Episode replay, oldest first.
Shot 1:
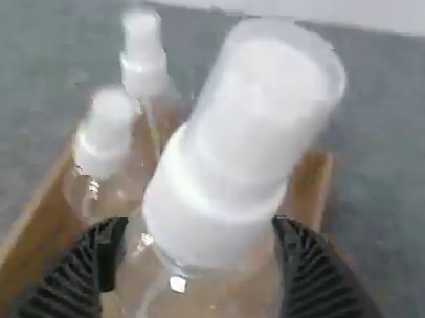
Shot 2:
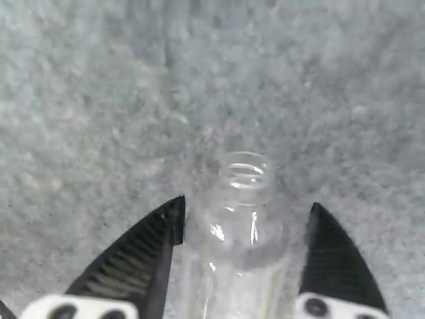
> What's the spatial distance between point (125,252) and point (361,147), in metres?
0.097 metres
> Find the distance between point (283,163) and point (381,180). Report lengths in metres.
0.041 metres
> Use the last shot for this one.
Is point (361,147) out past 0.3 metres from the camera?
no
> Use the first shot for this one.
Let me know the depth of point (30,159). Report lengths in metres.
0.374 metres
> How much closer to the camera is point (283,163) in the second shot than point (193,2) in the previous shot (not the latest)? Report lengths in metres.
0.367 metres
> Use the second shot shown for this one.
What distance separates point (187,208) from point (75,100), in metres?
0.064 metres
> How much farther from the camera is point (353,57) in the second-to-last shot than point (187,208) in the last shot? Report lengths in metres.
0.336 metres
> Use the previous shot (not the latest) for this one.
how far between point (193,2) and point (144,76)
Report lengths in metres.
0.262 metres
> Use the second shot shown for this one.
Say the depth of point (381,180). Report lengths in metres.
0.125 metres
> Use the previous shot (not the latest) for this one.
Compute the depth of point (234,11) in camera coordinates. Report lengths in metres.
0.497 metres
